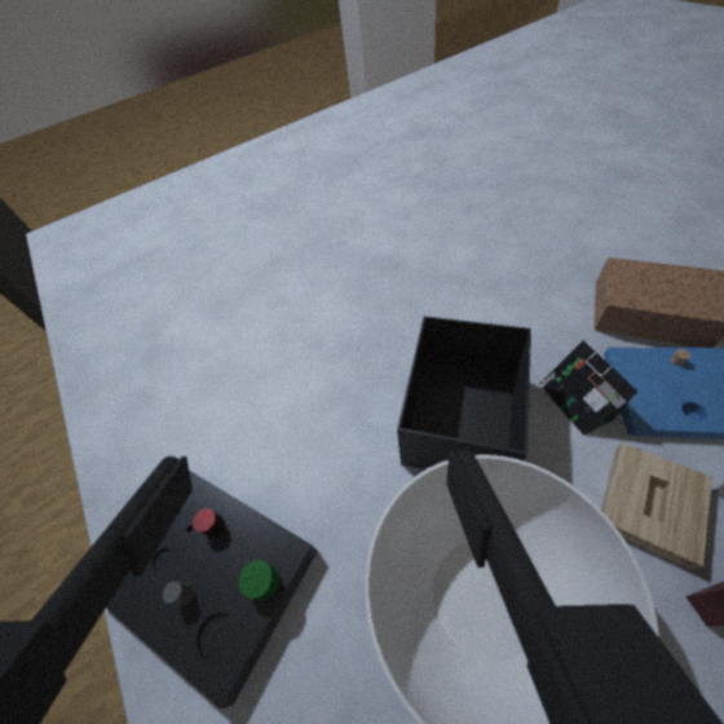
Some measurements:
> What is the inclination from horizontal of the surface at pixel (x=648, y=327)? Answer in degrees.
90
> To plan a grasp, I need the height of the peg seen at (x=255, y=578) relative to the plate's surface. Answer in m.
0.017
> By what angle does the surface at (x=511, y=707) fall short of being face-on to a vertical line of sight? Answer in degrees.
43
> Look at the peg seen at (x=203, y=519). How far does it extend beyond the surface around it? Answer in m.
0.020
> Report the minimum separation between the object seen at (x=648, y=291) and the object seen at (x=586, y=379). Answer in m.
0.066
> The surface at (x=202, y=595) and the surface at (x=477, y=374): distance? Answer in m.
0.312
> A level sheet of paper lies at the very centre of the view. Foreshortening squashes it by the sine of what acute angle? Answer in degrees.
54
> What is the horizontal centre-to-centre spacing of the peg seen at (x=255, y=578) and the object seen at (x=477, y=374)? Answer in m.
0.222
